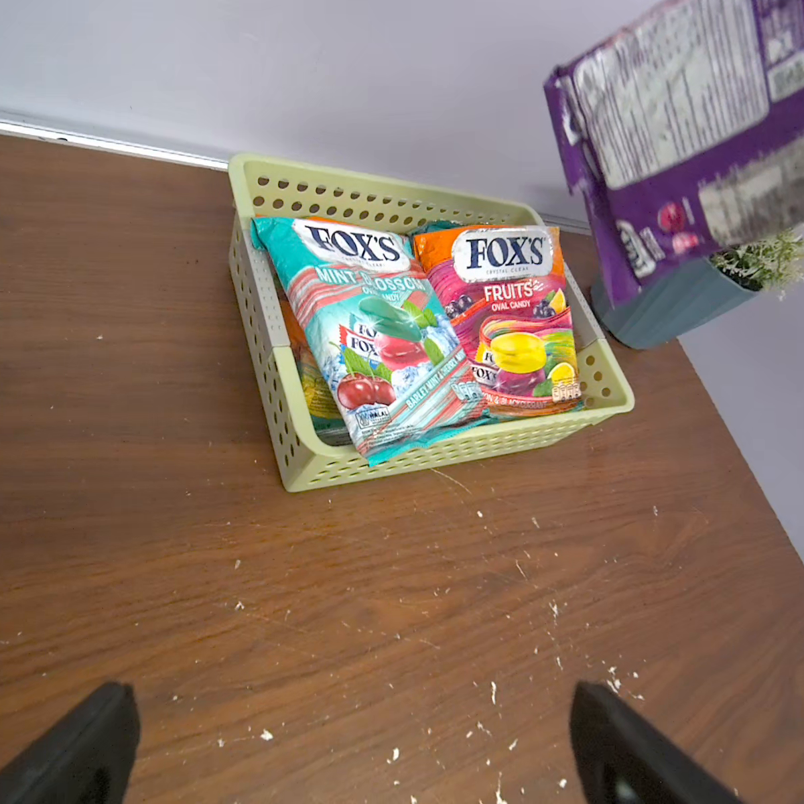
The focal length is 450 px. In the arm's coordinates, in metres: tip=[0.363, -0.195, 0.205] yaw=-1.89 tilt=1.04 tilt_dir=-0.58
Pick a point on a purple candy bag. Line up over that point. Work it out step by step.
Purple candy bag: pixel (737, 115)
Where the gripper would land: (209, 694)
Gap right in the picture ≈ 0.187 m
Gap up in the picture ≈ 0.234 m
Picture right, in the arm's axes = (cos(yaw), sin(yaw)) = (cos(-1.89), sin(-1.89)) = (-0.314, -0.949)
Picture up, in the arm's axes = (-sin(yaw), cos(yaw)) = (0.949, -0.314)
Move = gap right * picture right + gap up * picture up = 0.187 * (-0.314, -0.949) + 0.234 * (0.949, -0.314) = (0.163, -0.251) m
Target = tip + move = (0.363, -0.195) + (0.163, -0.251) = (0.526, -0.446) m
Length of the move = sqrt(0.163^2 + (-0.251)^2) = 0.299 m
Lined up to begin with (within 0.02 m)? 0.299 >= 0.02, so no
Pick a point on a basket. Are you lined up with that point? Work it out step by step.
Basket: pixel (277, 188)
Where the gripper would land: (209, 694)
Gap right in the picture ≈ -0.006 m (measured parallel to the ground, though from here the point appears right of the landing spot)
Gap up in the picture ≈ 0.313 m
Picture right, in the arm's axes = (cos(yaw), sin(yaw)) = (cos(-1.89), sin(-1.89)) = (-0.314, -0.949)
Picture up, in the arm's axes = (-sin(yaw), cos(yaw)) = (0.949, -0.314)
Move = gap right * picture right + gap up * picture up = -0.006 * (-0.314, -0.949) + 0.313 * (0.949, -0.314) = (0.299, -0.093) m
Target = tip + move = (0.363, -0.195) + (0.299, -0.093) = (0.662, -0.288) m
Length of the move = sqrt(0.299^2 + (-0.093)^2) = 0.313 m
Lined up (within 0.02 m)? 0.313 >= 0.02, so no
